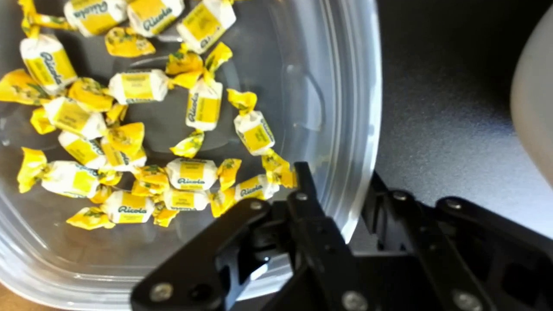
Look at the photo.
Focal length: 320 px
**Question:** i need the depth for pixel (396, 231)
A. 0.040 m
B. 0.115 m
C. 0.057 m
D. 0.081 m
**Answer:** B

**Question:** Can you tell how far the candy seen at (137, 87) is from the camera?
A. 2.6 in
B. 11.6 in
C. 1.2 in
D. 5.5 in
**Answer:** D

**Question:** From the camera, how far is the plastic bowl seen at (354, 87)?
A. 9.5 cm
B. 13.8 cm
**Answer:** B

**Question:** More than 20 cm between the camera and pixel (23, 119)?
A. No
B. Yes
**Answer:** A

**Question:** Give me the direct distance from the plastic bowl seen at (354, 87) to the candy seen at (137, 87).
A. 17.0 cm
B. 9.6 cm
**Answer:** B

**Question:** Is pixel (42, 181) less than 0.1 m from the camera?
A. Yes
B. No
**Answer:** B

